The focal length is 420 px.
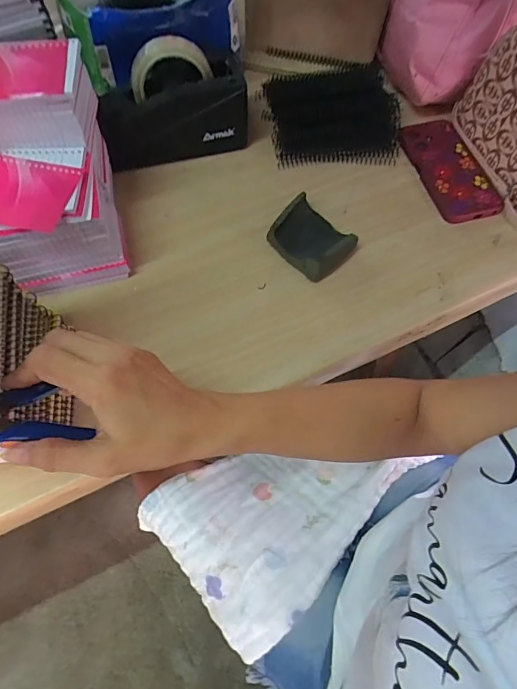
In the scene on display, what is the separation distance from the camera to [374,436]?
35.1cm

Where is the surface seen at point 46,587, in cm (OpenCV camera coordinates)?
(-58.5, 66.9, 115.3)

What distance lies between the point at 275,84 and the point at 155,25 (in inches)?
7.69

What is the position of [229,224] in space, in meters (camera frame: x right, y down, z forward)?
(-0.038, -0.154, 0.528)

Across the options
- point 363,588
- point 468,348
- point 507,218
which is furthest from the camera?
point 468,348

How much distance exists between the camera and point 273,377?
438 millimetres

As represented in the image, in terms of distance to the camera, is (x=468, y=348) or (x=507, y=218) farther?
(x=468, y=348)

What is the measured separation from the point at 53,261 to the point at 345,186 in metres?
0.380

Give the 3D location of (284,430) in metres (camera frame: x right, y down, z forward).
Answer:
(0.019, 0.063, 0.309)

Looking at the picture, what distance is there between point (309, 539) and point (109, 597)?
907 millimetres

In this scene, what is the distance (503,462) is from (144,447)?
22.3 cm

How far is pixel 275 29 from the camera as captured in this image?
66.9cm

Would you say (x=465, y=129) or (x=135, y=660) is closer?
(x=465, y=129)

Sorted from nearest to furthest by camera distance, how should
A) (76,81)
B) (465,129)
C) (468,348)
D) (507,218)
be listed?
(76,81), (507,218), (465,129), (468,348)

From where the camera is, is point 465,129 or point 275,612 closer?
point 275,612

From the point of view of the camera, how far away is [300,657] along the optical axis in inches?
18.15

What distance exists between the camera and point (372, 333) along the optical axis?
46.7 cm

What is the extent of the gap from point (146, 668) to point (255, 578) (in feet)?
2.859

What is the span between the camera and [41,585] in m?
1.156

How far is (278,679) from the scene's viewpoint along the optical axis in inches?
19.19

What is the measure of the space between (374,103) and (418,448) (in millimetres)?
510

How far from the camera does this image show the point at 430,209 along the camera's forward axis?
0.543 meters

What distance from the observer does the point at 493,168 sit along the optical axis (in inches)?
22.35
